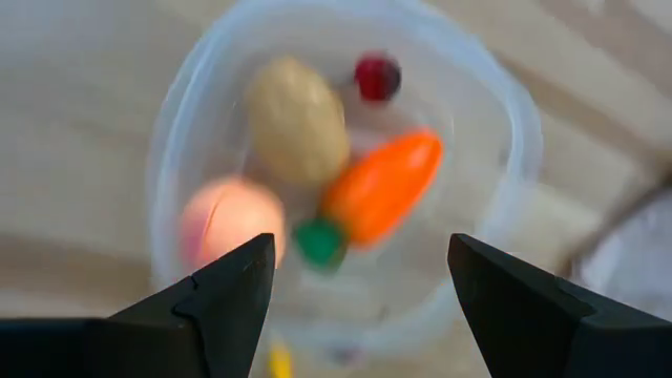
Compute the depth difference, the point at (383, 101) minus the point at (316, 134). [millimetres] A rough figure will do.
About 31 millimetres
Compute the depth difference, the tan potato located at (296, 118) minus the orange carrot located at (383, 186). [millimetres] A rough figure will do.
About -25 millimetres
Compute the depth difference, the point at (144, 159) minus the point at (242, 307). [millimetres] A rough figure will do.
About 103 millimetres
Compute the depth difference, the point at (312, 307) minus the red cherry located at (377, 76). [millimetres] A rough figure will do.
About 78 millimetres
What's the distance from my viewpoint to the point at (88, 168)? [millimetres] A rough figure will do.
About 175 millimetres
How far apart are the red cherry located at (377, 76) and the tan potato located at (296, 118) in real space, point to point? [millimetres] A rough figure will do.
About 47 millimetres
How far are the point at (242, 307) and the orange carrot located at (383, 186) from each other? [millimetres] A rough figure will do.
About 101 millimetres
